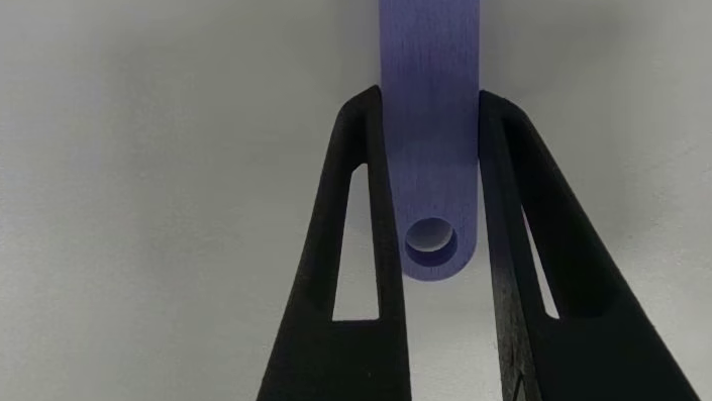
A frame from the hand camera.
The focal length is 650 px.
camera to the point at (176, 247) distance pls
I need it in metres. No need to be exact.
0.14 meters
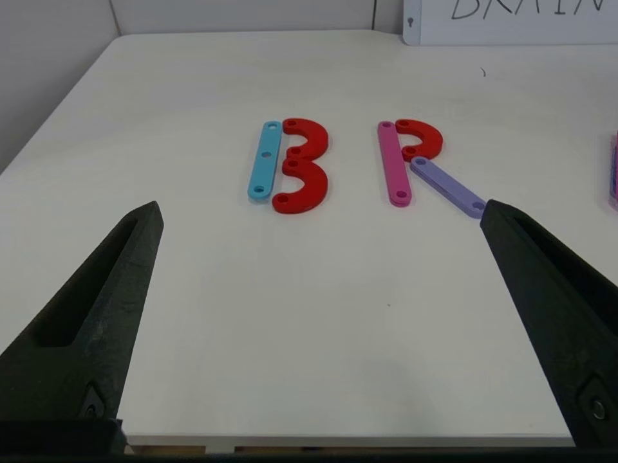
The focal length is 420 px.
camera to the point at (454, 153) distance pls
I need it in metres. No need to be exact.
0.41 meters
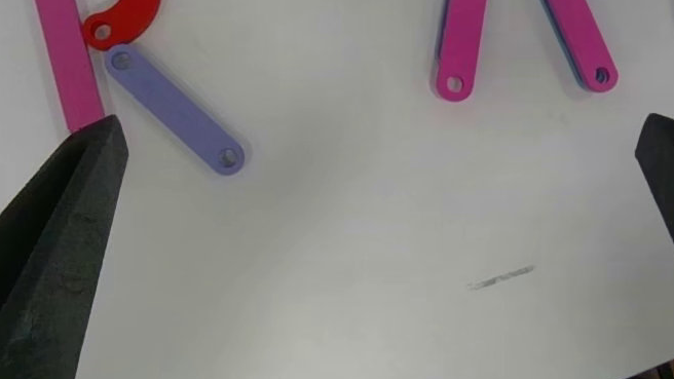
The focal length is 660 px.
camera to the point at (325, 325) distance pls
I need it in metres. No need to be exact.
0.34 meters
